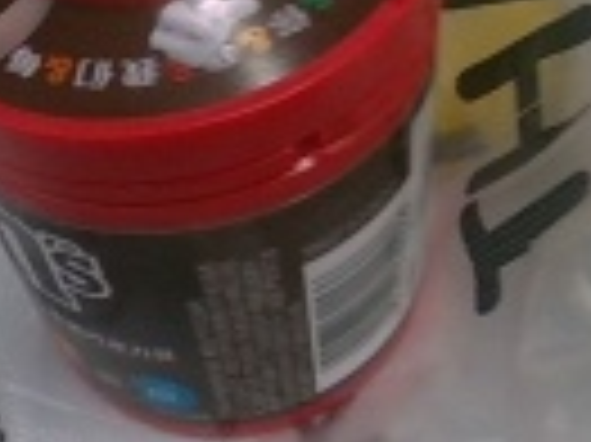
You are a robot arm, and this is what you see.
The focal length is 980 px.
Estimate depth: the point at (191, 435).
about 15.1 cm
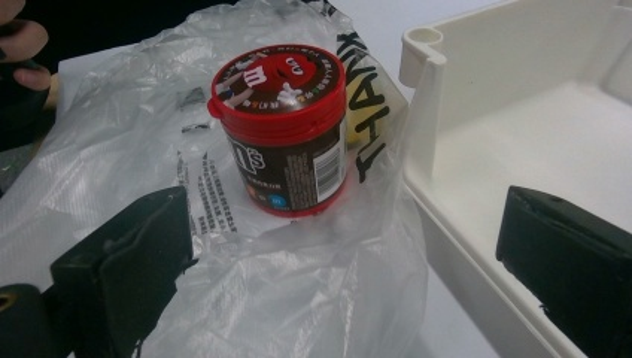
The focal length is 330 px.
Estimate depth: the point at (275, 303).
about 13.0 cm
